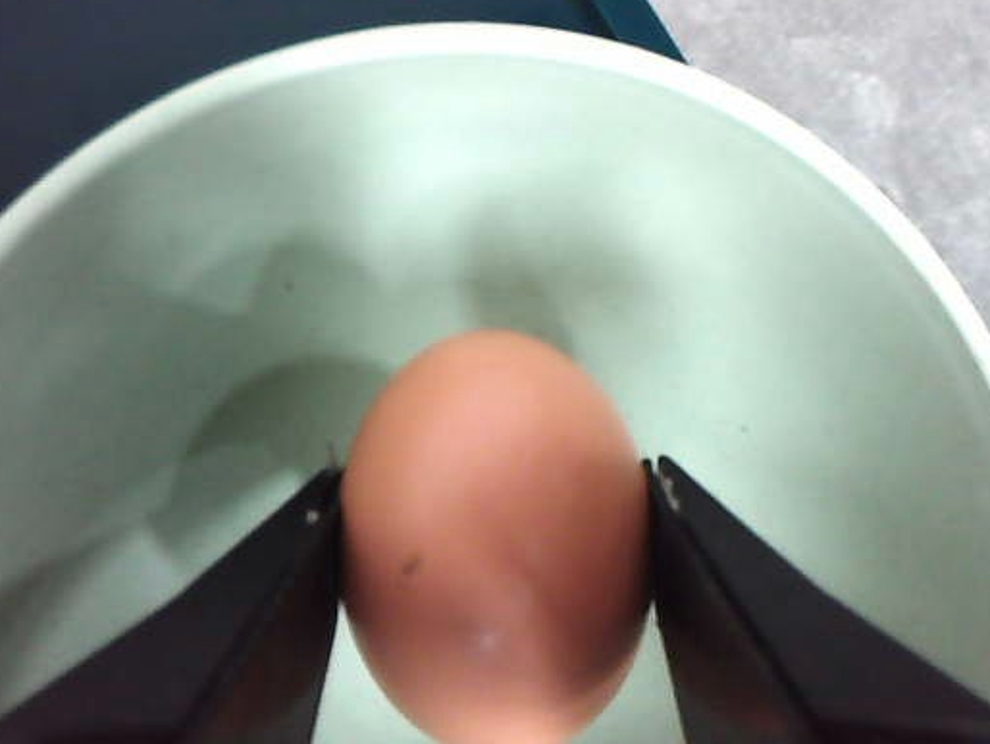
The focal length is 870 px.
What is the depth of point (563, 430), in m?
0.11
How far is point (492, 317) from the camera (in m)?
0.15
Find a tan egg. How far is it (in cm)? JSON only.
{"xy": [499, 517], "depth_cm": 10.3}
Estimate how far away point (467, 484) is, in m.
0.10
